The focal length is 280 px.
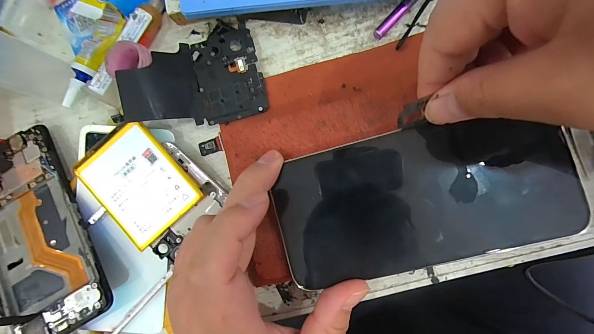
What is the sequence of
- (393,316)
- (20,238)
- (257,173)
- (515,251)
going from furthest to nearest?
(393,316) → (20,238) → (515,251) → (257,173)

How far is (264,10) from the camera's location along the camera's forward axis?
193 mm

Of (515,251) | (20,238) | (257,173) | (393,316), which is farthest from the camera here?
(393,316)

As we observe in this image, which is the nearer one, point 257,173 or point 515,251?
point 257,173

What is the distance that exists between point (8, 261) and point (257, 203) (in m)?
0.21

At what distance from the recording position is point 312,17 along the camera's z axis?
0.21 m

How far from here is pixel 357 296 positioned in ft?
0.48

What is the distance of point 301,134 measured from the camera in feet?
0.56

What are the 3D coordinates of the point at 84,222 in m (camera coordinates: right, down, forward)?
(-0.155, 0.040, 0.201)

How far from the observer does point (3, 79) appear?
184 millimetres

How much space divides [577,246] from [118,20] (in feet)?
1.21

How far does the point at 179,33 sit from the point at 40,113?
13.6 cm

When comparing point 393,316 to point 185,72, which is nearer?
point 185,72

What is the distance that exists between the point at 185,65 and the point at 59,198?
0.445ft

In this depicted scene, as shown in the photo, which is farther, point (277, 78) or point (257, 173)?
point (277, 78)

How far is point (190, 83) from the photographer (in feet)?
0.67

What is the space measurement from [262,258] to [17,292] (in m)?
0.19

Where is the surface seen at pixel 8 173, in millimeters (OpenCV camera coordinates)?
(-220, 5, 211)

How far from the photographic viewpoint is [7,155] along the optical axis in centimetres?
21.1

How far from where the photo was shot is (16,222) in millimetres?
209

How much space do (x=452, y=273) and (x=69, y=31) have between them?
351 millimetres

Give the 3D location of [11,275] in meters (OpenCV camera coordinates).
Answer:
(-0.208, 0.079, 0.201)

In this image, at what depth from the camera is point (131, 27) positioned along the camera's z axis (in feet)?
0.67
